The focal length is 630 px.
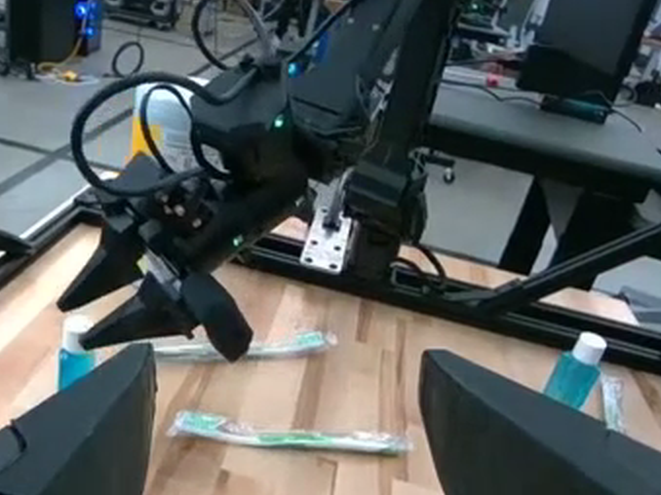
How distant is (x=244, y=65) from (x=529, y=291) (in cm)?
45.4

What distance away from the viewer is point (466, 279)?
85.0 centimetres

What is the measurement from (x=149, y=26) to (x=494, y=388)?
5.943 meters

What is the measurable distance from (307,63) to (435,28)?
0.572 ft

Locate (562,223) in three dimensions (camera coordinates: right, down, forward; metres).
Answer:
(0.388, -0.041, 1.152)

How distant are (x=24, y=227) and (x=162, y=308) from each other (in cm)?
228.8

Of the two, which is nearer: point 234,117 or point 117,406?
point 117,406

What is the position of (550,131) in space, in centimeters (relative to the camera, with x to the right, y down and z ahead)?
(36.2, -19.4, 113.3)

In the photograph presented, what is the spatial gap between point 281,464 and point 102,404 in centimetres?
44.0

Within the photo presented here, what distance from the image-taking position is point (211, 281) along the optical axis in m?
0.419

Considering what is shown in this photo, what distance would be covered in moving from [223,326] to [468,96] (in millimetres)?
966

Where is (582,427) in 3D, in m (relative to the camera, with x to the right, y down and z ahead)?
(0.030, 0.022, 0.081)

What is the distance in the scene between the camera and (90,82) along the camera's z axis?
4369mm

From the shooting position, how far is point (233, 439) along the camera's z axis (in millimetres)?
499

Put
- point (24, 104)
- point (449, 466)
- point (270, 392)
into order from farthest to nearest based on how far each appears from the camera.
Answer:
1. point (24, 104)
2. point (270, 392)
3. point (449, 466)

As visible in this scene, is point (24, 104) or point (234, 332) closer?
point (234, 332)

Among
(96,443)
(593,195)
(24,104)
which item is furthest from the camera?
(24,104)

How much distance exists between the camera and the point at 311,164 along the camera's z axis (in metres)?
0.484

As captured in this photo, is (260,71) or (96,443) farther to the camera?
(260,71)

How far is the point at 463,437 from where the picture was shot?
3.70 inches

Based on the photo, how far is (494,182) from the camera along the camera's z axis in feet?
13.262

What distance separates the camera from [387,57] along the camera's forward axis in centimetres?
52.9

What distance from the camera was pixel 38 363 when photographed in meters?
0.518
